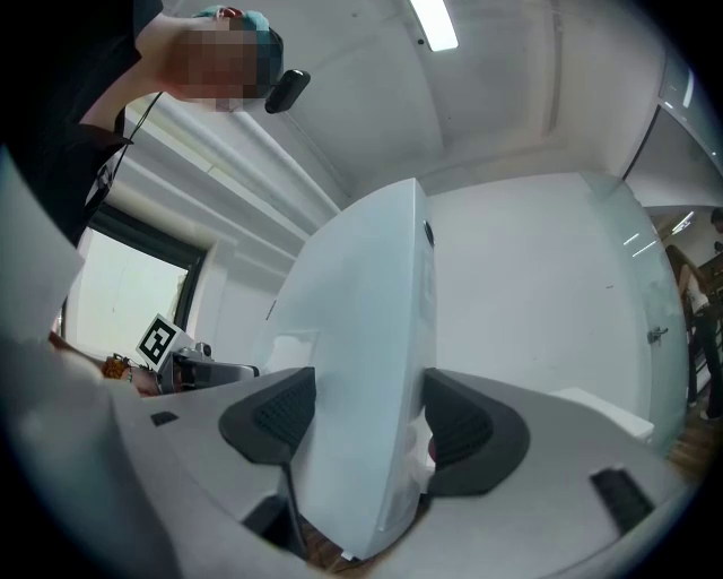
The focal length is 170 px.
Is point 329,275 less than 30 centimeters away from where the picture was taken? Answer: Yes.
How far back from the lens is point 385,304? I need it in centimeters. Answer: 9.8
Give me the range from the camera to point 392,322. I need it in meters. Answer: 0.091
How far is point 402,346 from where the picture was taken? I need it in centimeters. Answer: 8.1
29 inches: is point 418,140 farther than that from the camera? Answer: Yes.
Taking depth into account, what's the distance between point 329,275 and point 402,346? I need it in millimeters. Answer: 80
